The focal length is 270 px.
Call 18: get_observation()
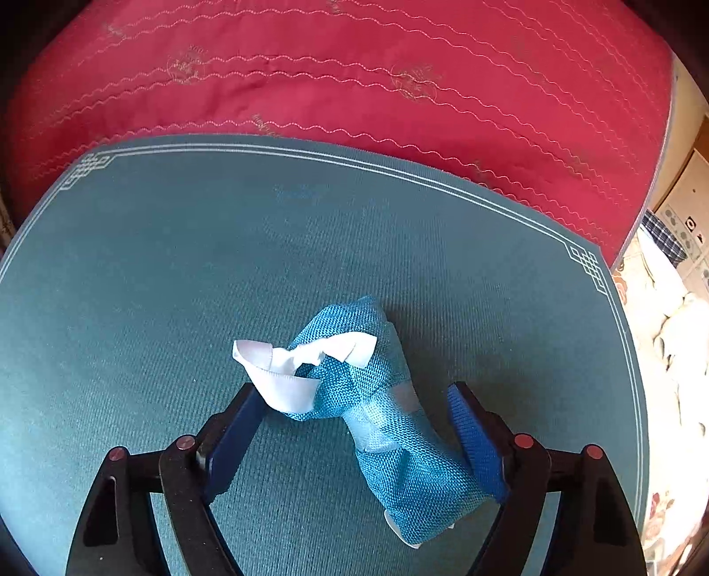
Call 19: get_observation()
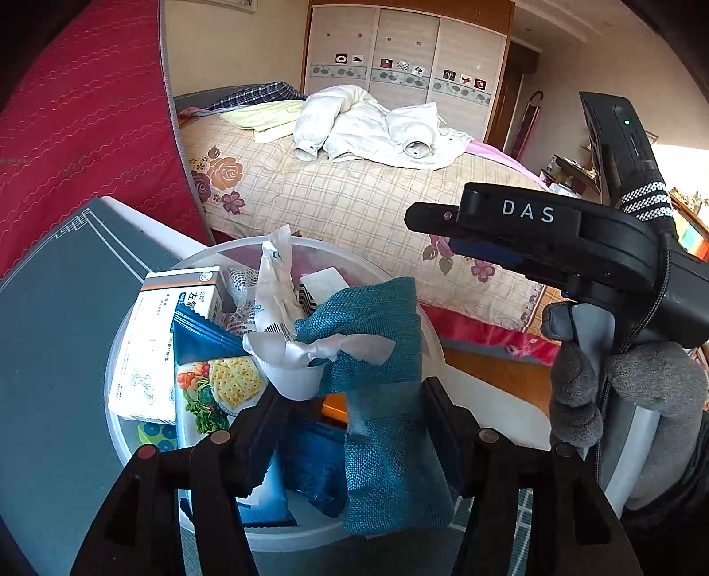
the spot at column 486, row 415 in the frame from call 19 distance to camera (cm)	18.5
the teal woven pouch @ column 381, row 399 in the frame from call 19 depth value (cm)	10.6
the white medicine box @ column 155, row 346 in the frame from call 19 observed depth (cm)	12.6
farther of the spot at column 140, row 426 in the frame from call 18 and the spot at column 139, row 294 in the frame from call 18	spot at column 139, row 294 in the frame from call 18
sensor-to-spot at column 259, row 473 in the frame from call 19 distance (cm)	7.0
